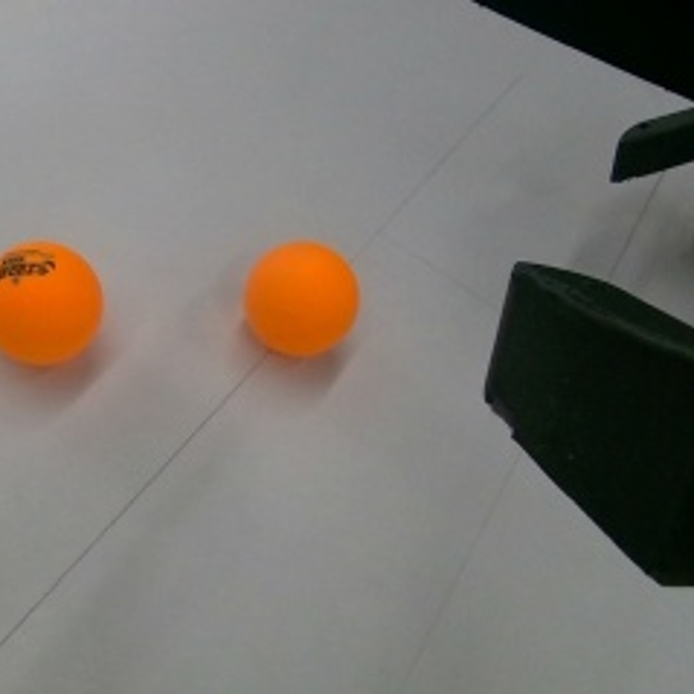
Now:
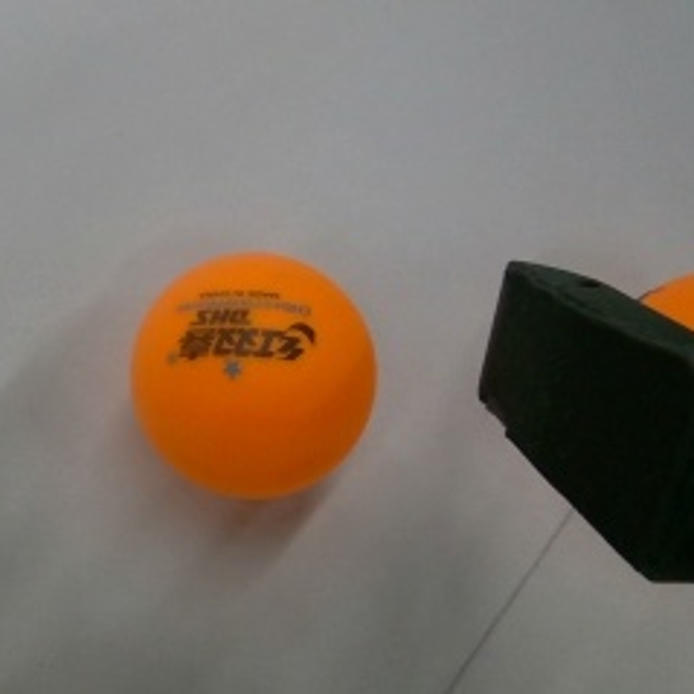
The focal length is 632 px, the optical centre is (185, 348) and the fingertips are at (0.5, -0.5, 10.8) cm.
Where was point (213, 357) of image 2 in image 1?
[7, 277]
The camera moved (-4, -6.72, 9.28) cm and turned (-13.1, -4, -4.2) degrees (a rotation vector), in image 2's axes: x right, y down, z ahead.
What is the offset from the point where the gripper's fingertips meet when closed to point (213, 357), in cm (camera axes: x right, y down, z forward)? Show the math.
Same point in image 1: (7, 277)
Lens distortion: small
With the camera's turn undone = (7, 277) rotated by (13.1, 4, 4.2) degrees = (57, 115)
Disparity in y = 115 - 357 = -242 px
Pixels from centre = 115 - 348 = -233 px
Depth = (focal length × move down - pixels from centre × move ahead) / disparity = (632 × (-6.72) - (-233) × 9.28) / (-242) = (-4247.04 - (-2162.24)) / (-242) = -2084.8 / (-242) = 8.6 cm
Right of the camera = (x - centre x) × depth / focal length = (213 - 185) × 8.6 / 632 = 0.4 cm
Down from the camera = (y - centre y) × depth / focal length = (357 - 348) × 8.6 / 632 = 0.1 cm
From the fingertips = (right, down, depth) - fingertips = (0.4, 0.1, 8.6) - (0.5, -0.5, 10.8) = (-0.1, 0.6, -2.2) cm
Is that point where the fingertips would close? yes
